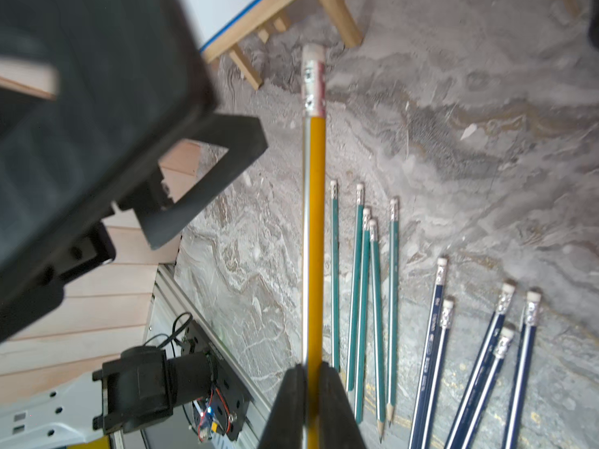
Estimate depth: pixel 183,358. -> 0.40 m
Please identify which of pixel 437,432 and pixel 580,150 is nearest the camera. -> pixel 580,150
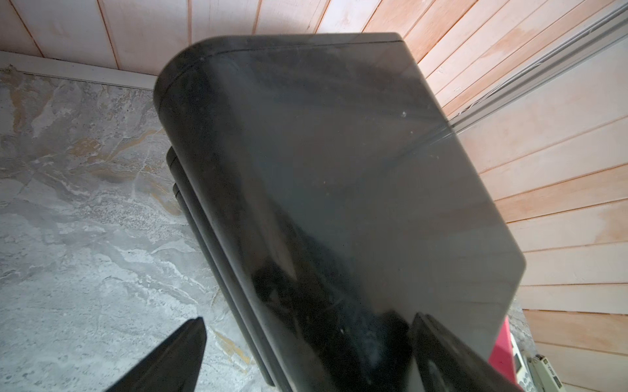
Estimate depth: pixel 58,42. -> 0.22 m
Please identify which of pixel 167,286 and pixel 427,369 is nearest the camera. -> pixel 427,369
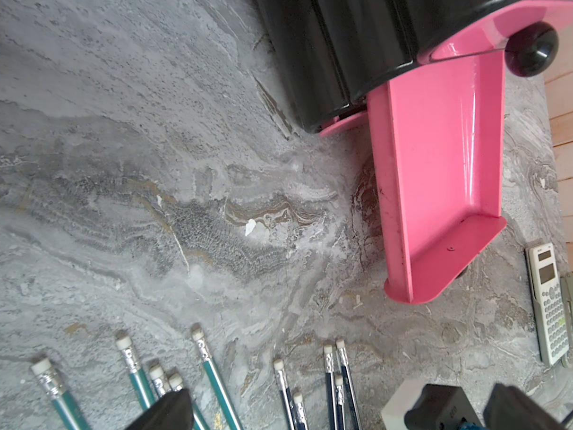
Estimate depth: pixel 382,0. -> 0.18 m
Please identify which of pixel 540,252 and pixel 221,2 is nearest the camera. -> pixel 221,2
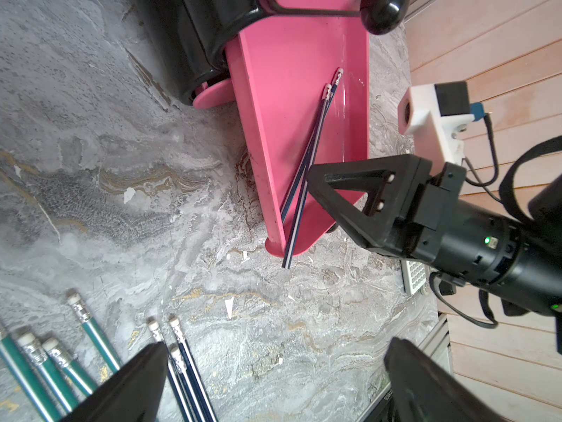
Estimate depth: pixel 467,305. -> 0.58 m
